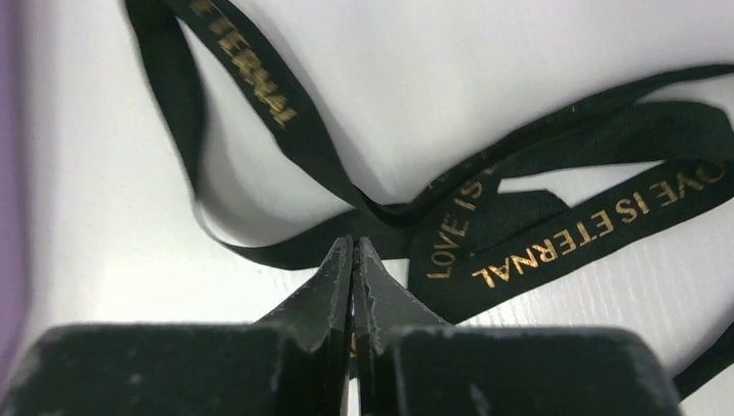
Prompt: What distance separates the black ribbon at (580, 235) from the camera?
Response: 18.8 cm

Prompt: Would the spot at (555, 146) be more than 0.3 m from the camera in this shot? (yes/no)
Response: no

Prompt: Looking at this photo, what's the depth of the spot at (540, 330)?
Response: 3.5 cm

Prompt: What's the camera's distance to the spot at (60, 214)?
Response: 21.0 cm

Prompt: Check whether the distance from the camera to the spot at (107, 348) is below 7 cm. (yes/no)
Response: yes

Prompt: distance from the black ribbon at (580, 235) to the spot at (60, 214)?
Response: 24.1 cm

